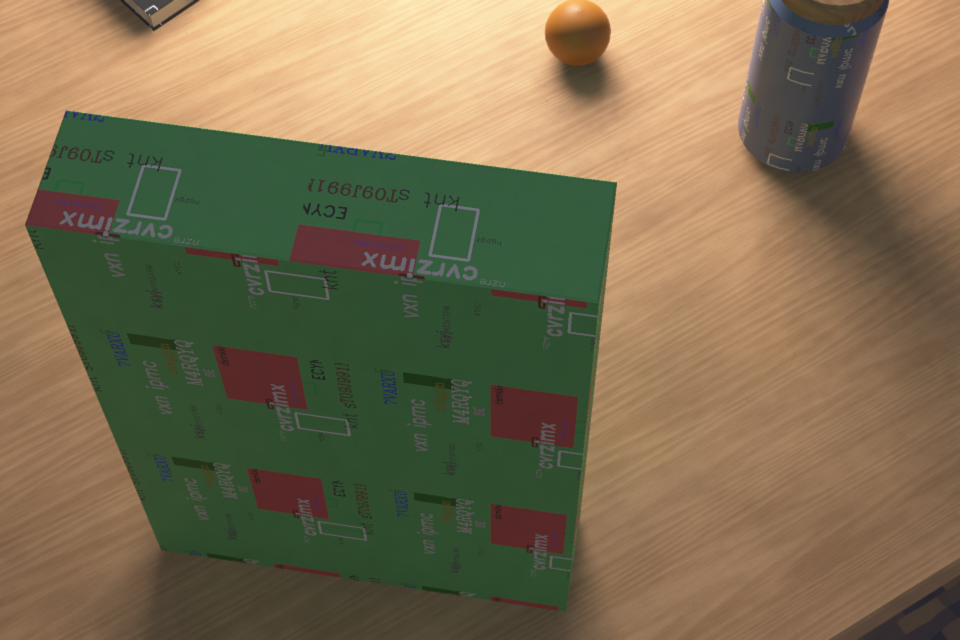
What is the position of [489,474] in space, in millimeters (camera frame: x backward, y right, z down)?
(-741, 4, 67)

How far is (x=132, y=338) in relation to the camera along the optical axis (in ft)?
2.252

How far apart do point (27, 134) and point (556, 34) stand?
12.57 inches

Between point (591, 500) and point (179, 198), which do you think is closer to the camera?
point (179, 198)

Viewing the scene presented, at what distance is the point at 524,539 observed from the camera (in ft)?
2.608

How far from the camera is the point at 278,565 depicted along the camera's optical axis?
874 millimetres

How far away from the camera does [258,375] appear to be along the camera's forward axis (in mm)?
696

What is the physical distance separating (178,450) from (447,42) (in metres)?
0.380

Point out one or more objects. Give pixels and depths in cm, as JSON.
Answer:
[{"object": "ball", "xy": [577, 32], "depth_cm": 101.2}]

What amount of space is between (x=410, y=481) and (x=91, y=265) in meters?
0.189

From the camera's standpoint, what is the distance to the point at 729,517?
89.2cm

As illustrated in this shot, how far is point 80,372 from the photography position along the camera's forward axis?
93.7 centimetres

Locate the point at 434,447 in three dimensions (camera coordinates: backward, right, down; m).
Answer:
(-0.727, -0.019, 0.054)

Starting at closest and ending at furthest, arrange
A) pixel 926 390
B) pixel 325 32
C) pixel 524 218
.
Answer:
pixel 524 218, pixel 926 390, pixel 325 32

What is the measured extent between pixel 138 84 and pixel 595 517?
390 mm

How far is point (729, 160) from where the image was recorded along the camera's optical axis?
1.007 meters

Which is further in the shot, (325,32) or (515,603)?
(325,32)

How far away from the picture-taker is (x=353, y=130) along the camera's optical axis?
3.345 ft
